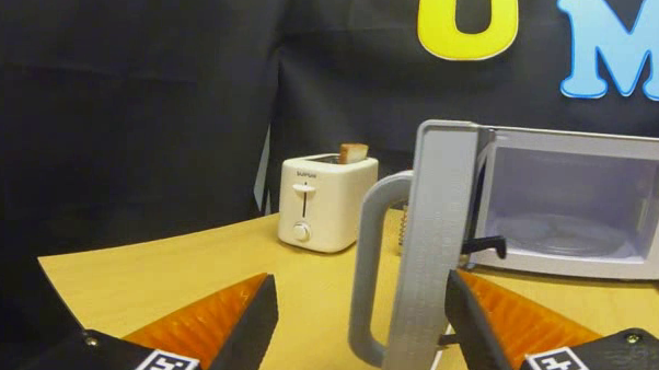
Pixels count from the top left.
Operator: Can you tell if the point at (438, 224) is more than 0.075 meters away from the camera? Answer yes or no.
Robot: Yes.
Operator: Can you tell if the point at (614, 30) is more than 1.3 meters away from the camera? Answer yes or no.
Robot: No.
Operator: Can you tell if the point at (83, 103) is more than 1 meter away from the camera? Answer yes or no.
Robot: No.
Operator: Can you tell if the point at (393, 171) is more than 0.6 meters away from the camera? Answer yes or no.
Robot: Yes.
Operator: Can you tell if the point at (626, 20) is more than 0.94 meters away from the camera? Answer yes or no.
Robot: No.
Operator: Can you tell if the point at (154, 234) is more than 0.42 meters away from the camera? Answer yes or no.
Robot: Yes.
